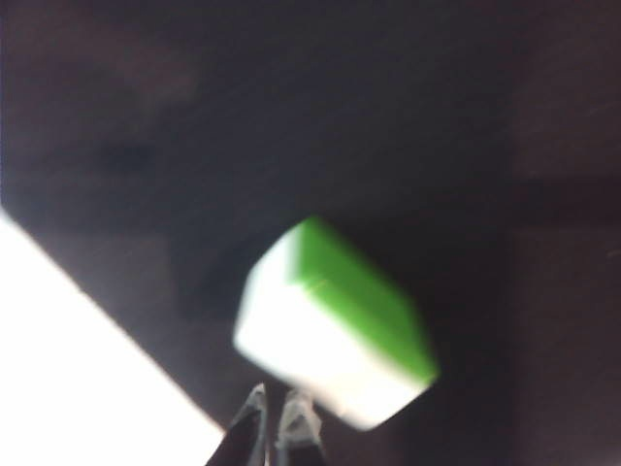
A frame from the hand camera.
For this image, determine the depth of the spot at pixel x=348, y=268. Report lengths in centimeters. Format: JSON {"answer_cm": 11.3}
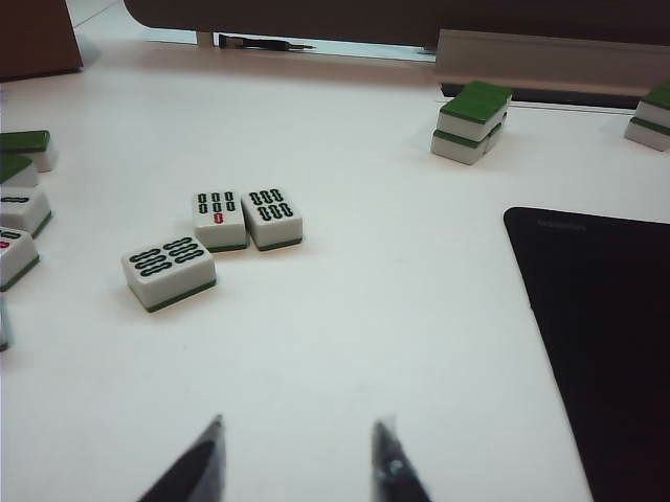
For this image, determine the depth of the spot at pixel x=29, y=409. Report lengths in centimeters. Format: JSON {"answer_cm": 21.9}
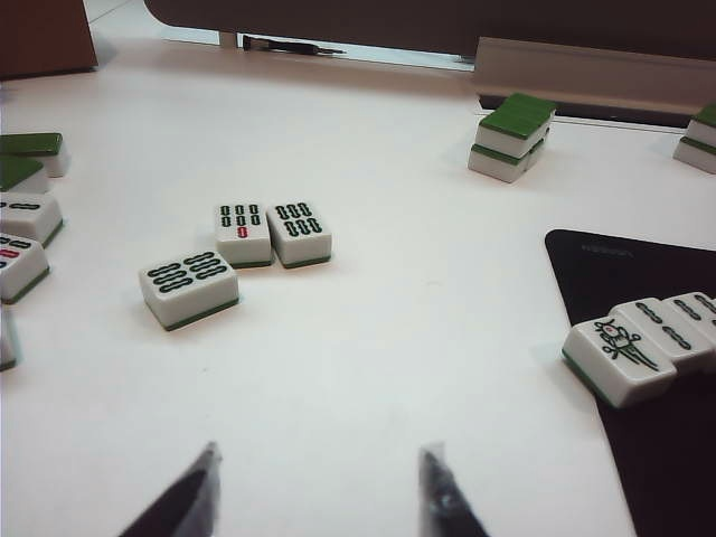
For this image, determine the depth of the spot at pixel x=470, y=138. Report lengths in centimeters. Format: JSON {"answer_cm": 51.3}
